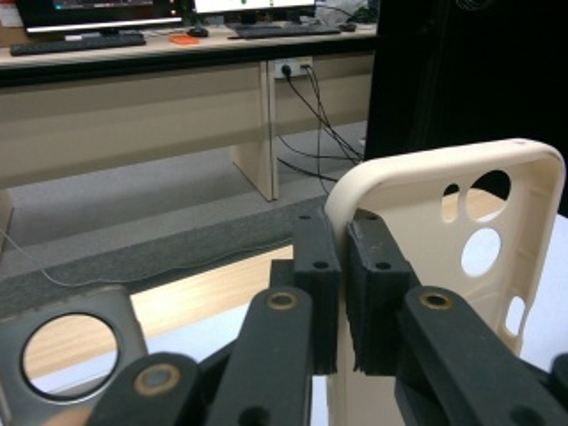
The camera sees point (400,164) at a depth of 0.12 m.
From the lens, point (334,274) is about 0.08 m away.
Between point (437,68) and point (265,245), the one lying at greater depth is point (265,245).
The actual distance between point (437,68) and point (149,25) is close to 1.21 m.
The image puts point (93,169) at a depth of 1.53 m.
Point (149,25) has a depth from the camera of 1.68 m.
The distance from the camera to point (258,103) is 1.66 m.
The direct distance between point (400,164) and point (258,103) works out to 1.61 m.
